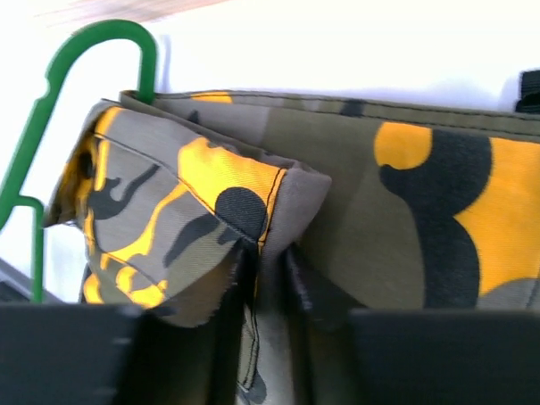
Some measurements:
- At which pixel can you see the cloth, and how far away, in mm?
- x=252, y=202, 134 mm
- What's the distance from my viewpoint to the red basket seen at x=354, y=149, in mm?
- Can't see any red basket
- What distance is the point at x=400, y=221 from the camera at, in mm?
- Roughly 141 mm
